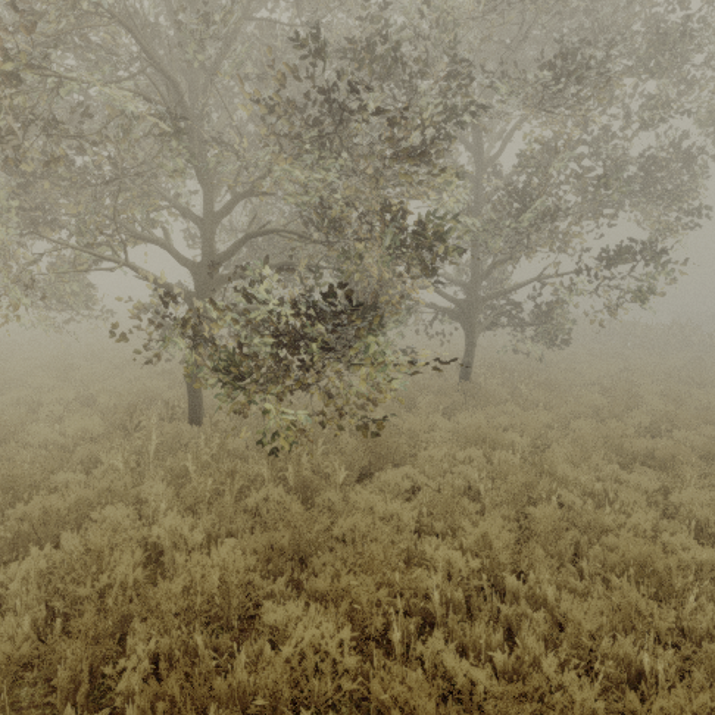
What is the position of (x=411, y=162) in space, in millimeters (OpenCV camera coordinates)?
(593, -2226, 5289)

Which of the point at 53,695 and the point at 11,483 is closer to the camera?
the point at 53,695

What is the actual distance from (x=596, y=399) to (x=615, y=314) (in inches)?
88.6

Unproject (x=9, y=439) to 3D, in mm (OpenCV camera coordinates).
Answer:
(-5927, 1375, 7677)

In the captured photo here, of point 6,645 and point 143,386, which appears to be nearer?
point 6,645

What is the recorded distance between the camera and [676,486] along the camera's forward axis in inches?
310

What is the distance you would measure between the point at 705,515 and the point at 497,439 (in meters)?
3.03

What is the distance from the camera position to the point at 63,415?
930 cm

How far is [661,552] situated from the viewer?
17.5ft

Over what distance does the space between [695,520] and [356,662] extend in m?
5.35

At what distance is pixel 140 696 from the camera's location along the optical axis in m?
3.32

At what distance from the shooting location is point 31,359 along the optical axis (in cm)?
1314

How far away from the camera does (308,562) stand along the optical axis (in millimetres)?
5337

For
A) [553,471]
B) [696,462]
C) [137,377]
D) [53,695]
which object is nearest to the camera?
[53,695]

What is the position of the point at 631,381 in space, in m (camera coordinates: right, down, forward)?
(7.99, 0.66, 14.51)

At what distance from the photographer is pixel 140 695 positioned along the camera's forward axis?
3.33m

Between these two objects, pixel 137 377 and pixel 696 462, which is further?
pixel 137 377

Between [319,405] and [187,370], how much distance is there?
5435 millimetres

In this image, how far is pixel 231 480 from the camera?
608 centimetres

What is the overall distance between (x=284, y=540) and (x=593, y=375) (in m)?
14.3

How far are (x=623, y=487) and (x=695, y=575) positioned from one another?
187 centimetres

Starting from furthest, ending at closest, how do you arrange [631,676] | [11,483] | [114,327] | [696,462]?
[696,462], [114,327], [11,483], [631,676]

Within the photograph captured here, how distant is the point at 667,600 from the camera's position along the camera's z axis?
488 cm
